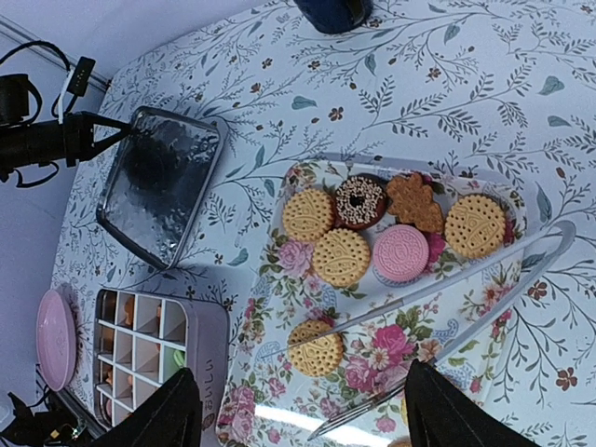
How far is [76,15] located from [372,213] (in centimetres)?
68.2

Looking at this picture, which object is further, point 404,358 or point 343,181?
point 343,181

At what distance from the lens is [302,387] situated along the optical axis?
249mm

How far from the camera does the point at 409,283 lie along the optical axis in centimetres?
23.2

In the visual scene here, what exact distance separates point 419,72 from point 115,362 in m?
0.457

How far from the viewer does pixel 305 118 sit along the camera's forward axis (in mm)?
321

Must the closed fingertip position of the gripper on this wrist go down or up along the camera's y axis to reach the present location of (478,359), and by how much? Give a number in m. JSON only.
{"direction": "down", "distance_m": 0.049}

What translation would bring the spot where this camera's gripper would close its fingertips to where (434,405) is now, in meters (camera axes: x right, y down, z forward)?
(0.037, 0.000, -0.020)

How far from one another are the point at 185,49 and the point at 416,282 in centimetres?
53.1

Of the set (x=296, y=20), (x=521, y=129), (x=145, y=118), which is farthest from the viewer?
(x=145, y=118)

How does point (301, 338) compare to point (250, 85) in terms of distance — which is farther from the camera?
point (250, 85)

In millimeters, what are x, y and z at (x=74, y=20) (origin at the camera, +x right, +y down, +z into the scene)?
(-468, -417, 451)

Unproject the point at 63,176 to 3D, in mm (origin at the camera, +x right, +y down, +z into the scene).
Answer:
(-576, -110, 624)

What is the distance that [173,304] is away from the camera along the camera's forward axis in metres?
0.291

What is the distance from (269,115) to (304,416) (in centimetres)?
31.2

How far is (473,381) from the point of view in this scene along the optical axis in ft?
0.621

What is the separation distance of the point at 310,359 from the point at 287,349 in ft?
0.100

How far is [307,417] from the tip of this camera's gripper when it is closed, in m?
0.187

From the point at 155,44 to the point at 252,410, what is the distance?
670 millimetres

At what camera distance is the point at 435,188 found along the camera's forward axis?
9.13 inches

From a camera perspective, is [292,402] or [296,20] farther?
[296,20]

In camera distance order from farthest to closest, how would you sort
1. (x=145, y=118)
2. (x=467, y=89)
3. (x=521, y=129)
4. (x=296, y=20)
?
(x=145, y=118) → (x=296, y=20) → (x=467, y=89) → (x=521, y=129)

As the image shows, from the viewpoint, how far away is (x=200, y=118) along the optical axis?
40.6 centimetres

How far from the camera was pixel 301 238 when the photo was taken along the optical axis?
273 mm

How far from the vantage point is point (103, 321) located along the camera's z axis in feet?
1.078

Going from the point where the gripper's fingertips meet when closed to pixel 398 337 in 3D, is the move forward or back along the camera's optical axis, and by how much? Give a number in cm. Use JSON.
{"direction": "forward", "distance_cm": 13.2}

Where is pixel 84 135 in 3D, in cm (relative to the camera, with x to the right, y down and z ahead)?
(-29.1, -11.6, 35.1)
